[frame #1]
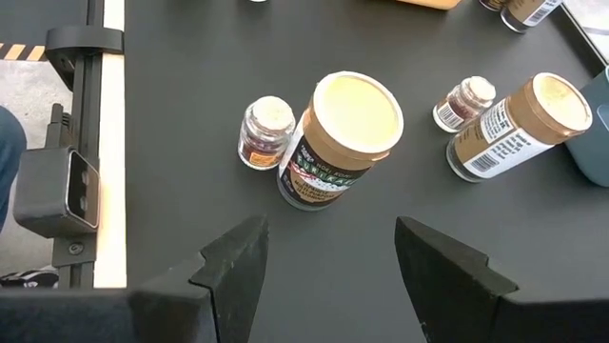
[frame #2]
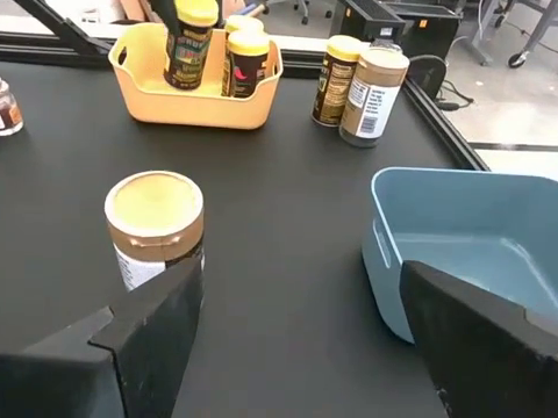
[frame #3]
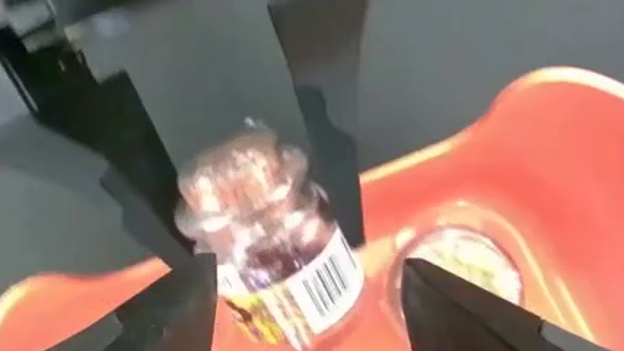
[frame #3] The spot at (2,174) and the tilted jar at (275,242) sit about 17.9 cm from each other.
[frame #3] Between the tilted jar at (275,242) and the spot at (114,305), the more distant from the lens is the spot at (114,305).
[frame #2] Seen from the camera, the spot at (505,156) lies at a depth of 222.5 cm.
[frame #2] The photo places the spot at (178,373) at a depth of 8.6 cm.
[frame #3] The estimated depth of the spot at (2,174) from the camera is 21.9 cm.
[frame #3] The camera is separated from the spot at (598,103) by 14.0 cm.
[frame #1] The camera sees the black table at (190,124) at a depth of 27.2 cm.
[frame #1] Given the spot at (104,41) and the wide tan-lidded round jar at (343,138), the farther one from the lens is the spot at (104,41).
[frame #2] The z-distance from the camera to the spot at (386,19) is 205.9 cm.
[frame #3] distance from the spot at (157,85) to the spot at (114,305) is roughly 11.5 cm
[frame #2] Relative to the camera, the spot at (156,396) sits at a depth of 7.3 cm.
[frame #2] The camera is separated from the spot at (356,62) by 46.6 cm.
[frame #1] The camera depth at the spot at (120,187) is 23.3 cm.
